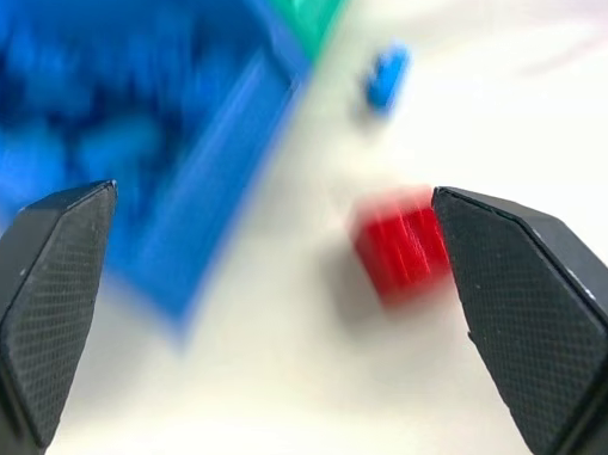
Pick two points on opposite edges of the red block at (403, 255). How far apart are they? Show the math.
Actual size ≈ 3.5 cm
Edge pixels: (386, 204), (416, 294)
Size in the image = √((416 − 386)² + (294 − 204)²) = 95 px
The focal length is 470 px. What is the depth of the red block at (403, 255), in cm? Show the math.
Depth = focal length × actual size / size in the image = 470 × 3.5 / 95 = 17.3 cm
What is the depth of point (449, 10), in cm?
26.4
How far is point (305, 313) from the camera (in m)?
0.171
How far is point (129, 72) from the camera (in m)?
0.204
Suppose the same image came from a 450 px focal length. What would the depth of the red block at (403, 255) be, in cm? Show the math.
Depth = focal length × actual size / size in the image = 450 × 3.5 / 95 = 16.6 cm
